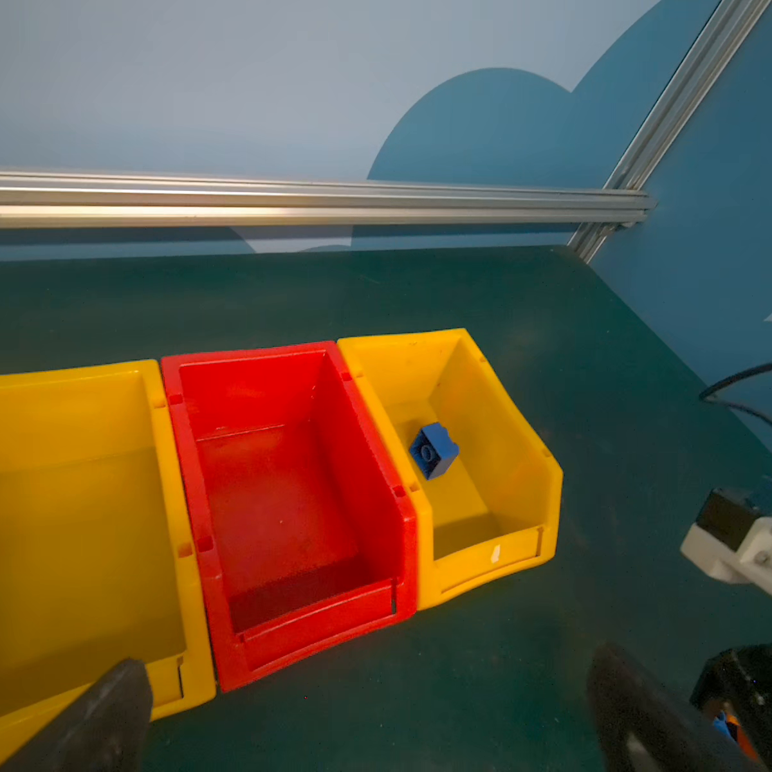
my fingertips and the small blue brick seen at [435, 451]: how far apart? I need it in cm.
25.9 centimeters
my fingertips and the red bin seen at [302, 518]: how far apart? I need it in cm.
22.2 centimeters
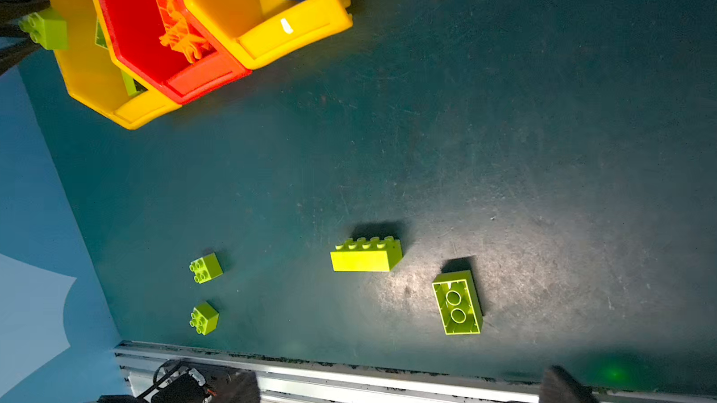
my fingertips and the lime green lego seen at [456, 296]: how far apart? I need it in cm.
18.4 centimeters
